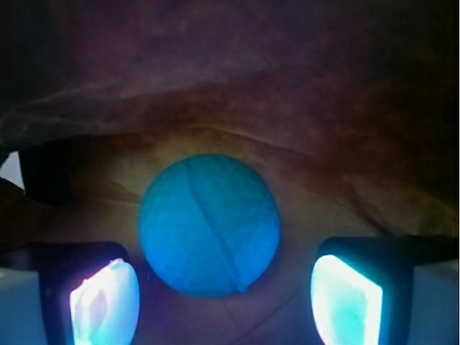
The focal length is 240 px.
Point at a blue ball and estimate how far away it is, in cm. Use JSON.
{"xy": [208, 226], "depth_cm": 5.5}
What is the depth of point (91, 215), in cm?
8.7
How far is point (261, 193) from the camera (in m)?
0.06
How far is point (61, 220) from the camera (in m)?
0.09
